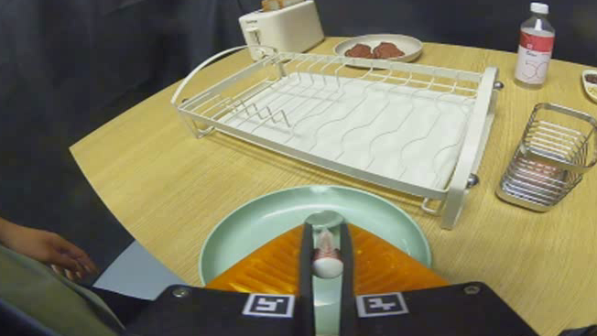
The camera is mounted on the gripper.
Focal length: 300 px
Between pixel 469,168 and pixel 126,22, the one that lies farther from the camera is pixel 126,22.
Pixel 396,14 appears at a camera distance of 64.7 cm.
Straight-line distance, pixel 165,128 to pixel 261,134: 23.3 cm.
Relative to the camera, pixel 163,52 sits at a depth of 100.6 cm.
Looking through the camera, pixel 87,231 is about 102.5 cm away.
